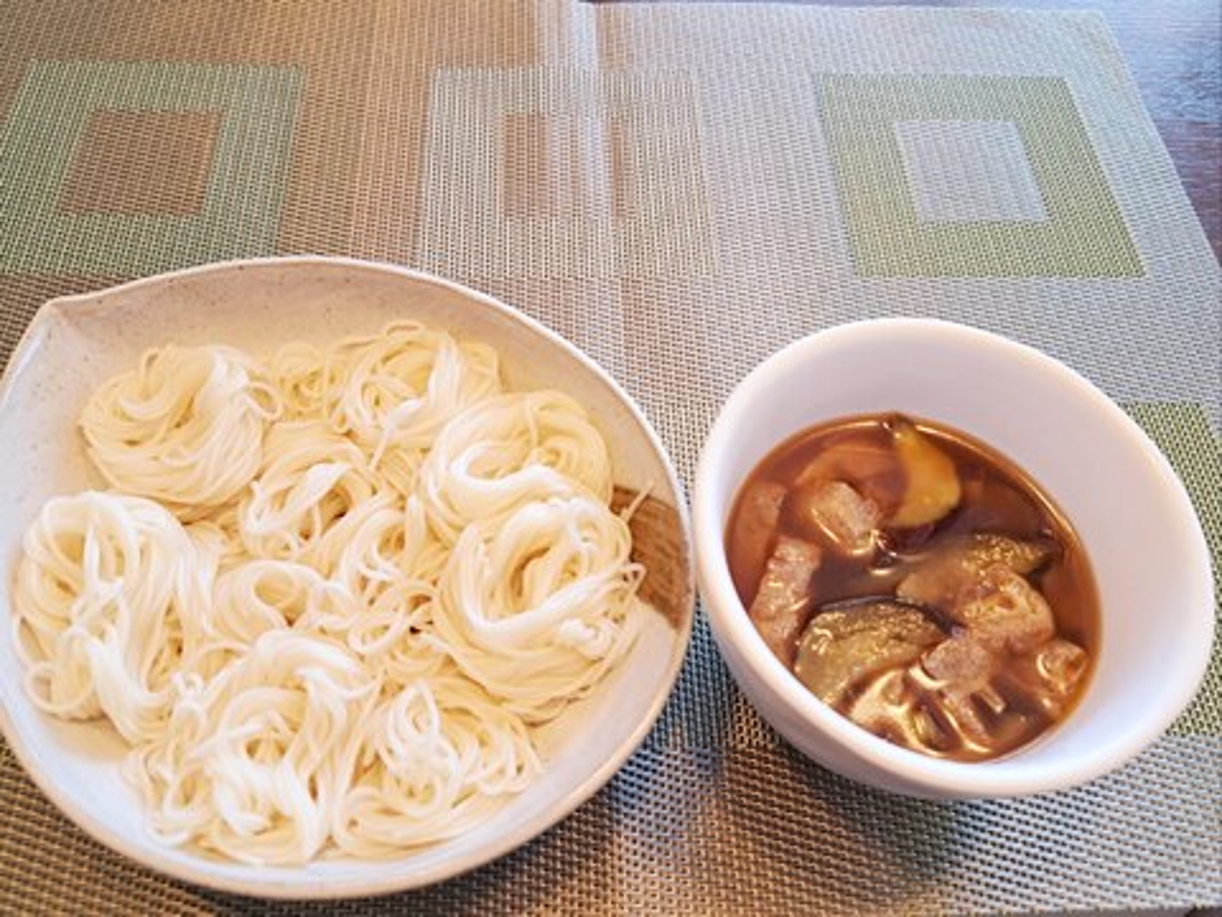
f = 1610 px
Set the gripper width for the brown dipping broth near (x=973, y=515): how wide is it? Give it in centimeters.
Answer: It's about 9.8 centimeters across.
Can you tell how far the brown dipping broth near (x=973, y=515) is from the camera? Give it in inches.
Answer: Depth: 16.9 inches.
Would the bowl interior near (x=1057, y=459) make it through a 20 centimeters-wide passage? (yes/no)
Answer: yes
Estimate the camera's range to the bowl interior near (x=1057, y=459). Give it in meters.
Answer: Looks like 0.428 meters.
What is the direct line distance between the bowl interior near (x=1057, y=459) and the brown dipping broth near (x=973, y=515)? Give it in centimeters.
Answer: I get 2.6 centimeters.
